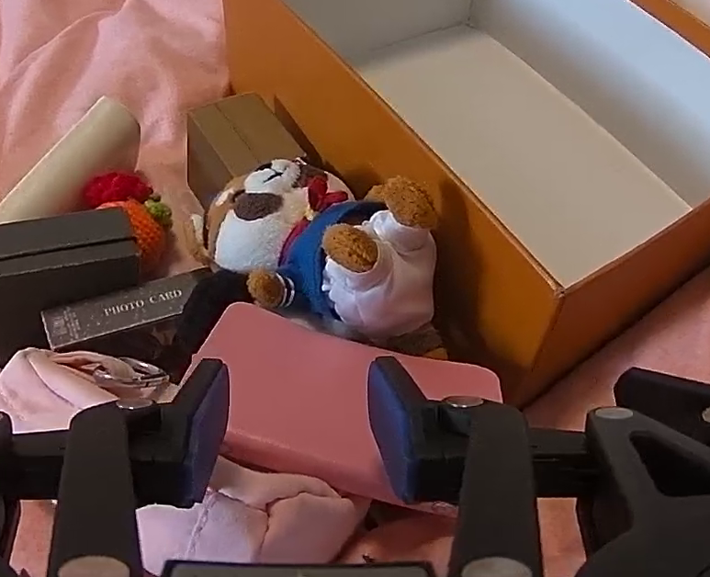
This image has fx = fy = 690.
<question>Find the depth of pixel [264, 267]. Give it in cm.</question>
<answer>27.4 cm.</answer>
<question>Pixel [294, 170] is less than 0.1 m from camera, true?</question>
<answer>nope</answer>
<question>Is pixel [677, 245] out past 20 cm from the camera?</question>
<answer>yep</answer>
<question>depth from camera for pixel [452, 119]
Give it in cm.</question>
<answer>Maybe 45.0 cm.</answer>
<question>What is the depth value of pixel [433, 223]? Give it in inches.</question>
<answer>Somewhere near 9.7 in.</answer>
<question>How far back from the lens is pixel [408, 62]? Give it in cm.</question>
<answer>It's 48.6 cm away.</answer>
